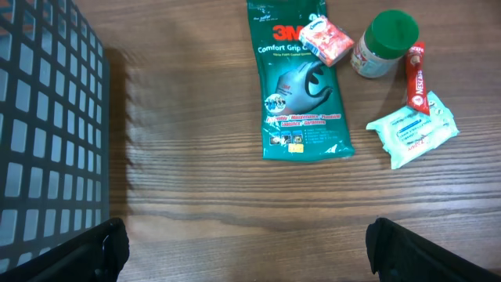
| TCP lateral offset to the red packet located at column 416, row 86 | 25.1 centimeters to the right. |
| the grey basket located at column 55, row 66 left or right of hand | Left. |
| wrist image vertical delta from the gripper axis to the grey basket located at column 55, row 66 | 2.7 centimeters up. |
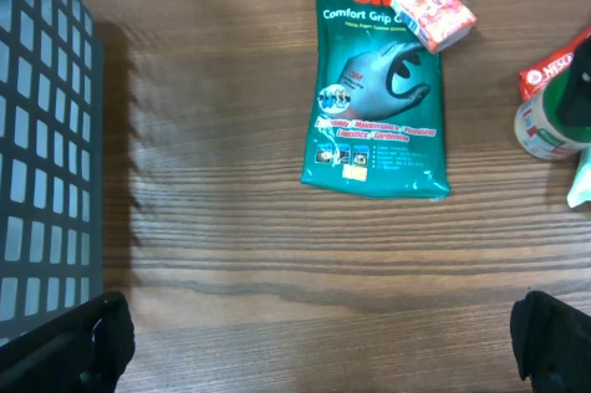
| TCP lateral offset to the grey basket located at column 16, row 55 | 20.6 centimeters to the left. |
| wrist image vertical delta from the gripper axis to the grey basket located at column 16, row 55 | 2.4 centimeters up. |
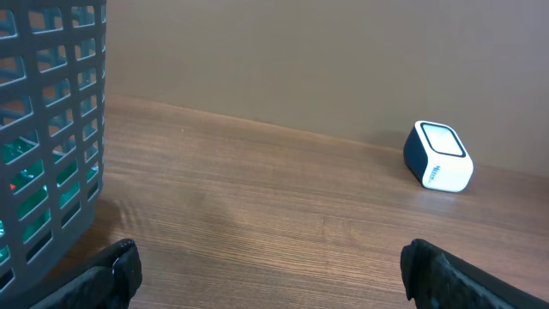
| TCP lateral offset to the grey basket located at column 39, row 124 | 15.1 centimeters to the left. |
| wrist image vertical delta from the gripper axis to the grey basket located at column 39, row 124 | 1.2 centimeters up. |
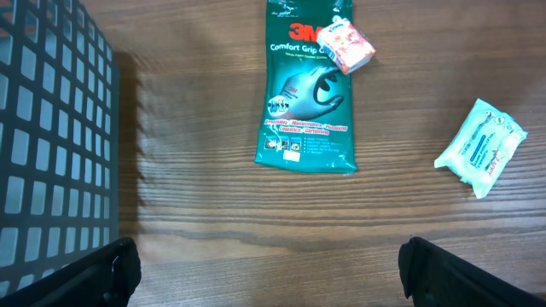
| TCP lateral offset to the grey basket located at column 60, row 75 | 20.5 centimeters to the left. |
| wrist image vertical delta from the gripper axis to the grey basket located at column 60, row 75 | 2.4 centimeters up. |
